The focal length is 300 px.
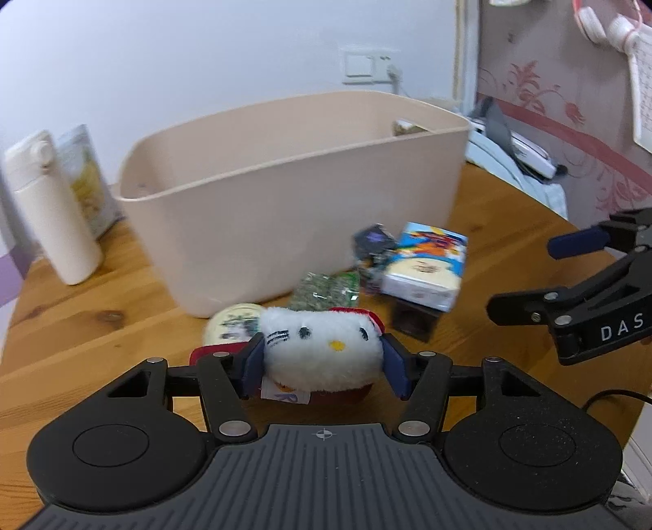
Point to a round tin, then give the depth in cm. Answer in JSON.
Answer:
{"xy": [232, 326], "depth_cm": 19.0}

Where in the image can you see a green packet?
(326, 289)

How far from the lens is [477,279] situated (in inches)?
9.78

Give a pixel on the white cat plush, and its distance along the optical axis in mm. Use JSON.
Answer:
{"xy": [321, 350], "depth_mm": 129}

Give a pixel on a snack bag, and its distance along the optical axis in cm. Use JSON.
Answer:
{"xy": [87, 179], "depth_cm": 31.0}

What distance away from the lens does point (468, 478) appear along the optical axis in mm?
42

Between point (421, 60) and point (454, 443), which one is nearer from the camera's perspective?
point (454, 443)

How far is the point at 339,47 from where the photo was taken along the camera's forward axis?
543 mm

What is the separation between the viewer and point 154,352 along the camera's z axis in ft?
0.677

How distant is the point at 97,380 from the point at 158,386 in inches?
7.17

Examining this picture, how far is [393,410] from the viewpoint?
0.170 m

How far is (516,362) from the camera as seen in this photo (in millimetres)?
184

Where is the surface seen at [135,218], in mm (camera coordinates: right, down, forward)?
(-109, -29, 150)

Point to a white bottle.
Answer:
(53, 212)

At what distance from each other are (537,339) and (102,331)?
374 millimetres

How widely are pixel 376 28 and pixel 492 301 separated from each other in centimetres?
69.7

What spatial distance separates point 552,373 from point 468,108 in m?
0.846

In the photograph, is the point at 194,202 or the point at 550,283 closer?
the point at 194,202

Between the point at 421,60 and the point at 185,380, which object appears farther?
the point at 421,60

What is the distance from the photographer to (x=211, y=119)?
0.293 metres

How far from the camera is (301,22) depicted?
473 mm

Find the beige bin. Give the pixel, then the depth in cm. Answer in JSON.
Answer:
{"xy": [294, 195], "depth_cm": 17.6}

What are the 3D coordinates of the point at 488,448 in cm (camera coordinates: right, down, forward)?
(3.5, 3.8, 4.9)
